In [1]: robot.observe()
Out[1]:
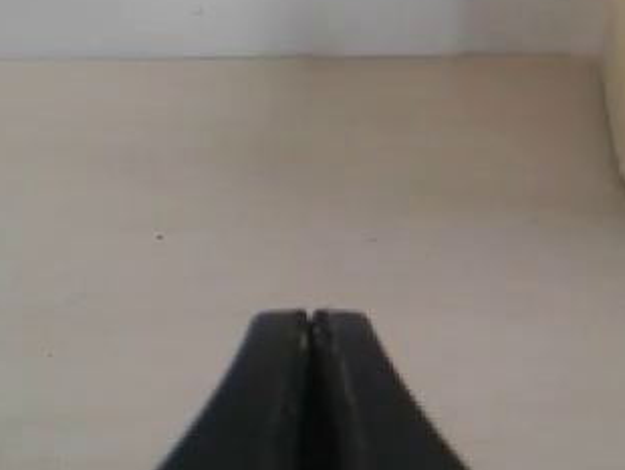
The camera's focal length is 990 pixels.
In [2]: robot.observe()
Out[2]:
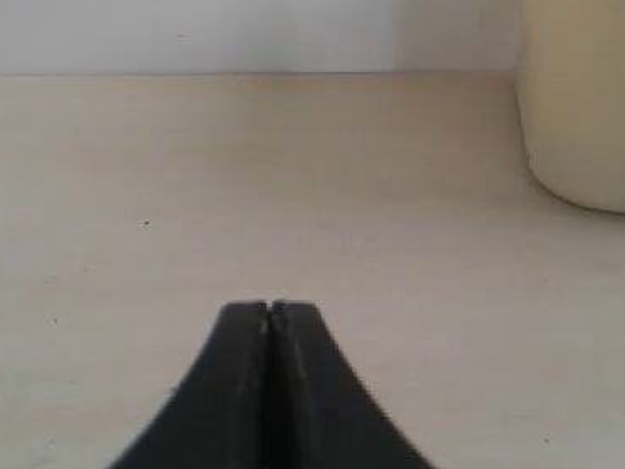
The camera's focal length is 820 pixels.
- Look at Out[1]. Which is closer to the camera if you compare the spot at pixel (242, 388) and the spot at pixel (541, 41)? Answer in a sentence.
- From the camera's viewpoint, the closer of the spot at pixel (242, 388) and the spot at pixel (541, 41) is the spot at pixel (242, 388).
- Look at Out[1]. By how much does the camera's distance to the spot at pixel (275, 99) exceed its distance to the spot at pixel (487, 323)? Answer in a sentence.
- Depth-wise, the spot at pixel (275, 99) exceeds the spot at pixel (487, 323) by 18.6 cm.
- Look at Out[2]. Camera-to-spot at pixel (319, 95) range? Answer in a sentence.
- The distance from the camera to the spot at pixel (319, 95) is 65.1 cm.
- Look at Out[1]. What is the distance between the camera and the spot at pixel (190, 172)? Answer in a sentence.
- From the lens, the spot at pixel (190, 172) is about 56.2 cm away.
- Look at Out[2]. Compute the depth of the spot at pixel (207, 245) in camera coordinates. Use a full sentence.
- The camera's distance to the spot at pixel (207, 245) comes out to 48.2 cm.
